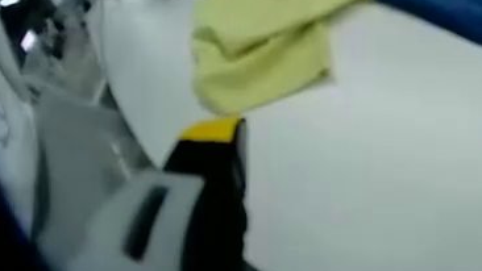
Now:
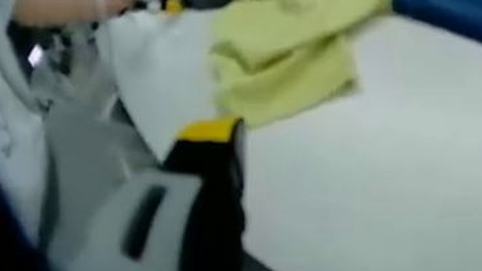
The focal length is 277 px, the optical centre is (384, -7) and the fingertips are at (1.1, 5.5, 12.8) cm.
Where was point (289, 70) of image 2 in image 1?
[266, 57]
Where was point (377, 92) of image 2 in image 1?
[354, 83]
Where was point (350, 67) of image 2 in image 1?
[327, 56]
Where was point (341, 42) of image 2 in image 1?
[319, 30]
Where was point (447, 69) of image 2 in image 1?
[423, 62]
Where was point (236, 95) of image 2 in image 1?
[213, 82]
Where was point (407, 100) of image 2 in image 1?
[381, 93]
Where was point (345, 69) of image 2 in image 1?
[321, 58]
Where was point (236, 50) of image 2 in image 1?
[216, 36]
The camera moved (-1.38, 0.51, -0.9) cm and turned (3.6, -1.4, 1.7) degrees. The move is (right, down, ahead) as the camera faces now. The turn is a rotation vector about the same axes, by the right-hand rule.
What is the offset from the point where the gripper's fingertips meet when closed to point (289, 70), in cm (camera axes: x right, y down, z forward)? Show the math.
In image 1: (266, 57)
Lens distortion: too large to triangulate
Estimated depth ≈ 27.4 cm
Right of the camera ≈ -10.2 cm
Down from the camera ≈ 8.2 cm
From the fingertips = (right, down, depth) − fingertips = (-10.2, 8.2, 27.4) − (1.1, 5.5, 12.8) = (-11.3, 2.7, 14.6) cm
Between the fingers? no
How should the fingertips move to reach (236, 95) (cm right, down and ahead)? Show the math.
In image 1: (213, 82)
Lens distortion: too large to triangulate
Estimated depth ≈ 25.6 cm
Right of the camera ≈ -16.2 cm
Down from the camera ≈ 11.1 cm
From the fingertips = (right, down, depth) − fingertips = (-16.2, 11.1, 25.6) − (1.1, 5.5, 12.8) = (-17.3, 5.6, 12.8) cm
Between the fingers? no
